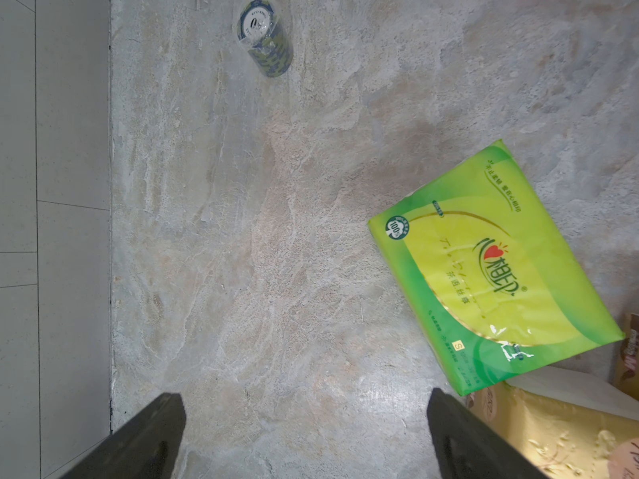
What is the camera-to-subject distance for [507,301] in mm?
168

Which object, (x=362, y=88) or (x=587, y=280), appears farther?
(x=362, y=88)

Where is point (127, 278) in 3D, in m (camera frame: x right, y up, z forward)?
(-0.243, -0.046, 0.327)

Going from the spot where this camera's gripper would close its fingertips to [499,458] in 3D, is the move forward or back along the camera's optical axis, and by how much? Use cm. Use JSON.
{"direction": "back", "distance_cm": 3.1}

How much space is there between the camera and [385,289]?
250 millimetres

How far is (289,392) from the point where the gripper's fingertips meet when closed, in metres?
0.204

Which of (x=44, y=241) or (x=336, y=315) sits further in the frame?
(x=44, y=241)

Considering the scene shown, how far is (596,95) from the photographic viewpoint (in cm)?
21.6

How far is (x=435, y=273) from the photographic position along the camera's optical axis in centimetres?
17.9

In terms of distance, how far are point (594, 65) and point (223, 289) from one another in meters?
0.368

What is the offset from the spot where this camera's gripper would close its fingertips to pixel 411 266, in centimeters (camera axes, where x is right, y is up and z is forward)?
(6.6, 3.7, 9.1)

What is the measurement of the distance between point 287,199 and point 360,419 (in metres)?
0.214

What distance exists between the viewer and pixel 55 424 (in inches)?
12.51

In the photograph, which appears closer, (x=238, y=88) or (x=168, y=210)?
(x=238, y=88)

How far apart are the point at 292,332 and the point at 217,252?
0.118 metres

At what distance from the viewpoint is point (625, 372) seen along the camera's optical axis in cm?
19.7

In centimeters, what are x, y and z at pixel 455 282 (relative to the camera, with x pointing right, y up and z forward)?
(8.8, -2.7, 17.6)

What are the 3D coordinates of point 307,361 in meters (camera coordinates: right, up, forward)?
(-0.013, -0.117, 0.267)

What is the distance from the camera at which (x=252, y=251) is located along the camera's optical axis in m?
0.285

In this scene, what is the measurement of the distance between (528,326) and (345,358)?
0.150 m

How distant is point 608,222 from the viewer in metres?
0.212

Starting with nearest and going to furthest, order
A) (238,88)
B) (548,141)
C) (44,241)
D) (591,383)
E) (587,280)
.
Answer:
(587,280) → (591,383) → (548,141) → (238,88) → (44,241)

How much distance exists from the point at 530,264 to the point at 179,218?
0.327m

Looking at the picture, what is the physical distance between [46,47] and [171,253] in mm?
275

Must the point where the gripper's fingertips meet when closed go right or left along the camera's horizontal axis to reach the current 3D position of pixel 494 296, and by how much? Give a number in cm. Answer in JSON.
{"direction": "right", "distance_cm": 11.2}

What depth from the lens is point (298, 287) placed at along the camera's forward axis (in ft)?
0.890

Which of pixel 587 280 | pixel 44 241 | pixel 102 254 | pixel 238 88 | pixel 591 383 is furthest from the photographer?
pixel 102 254
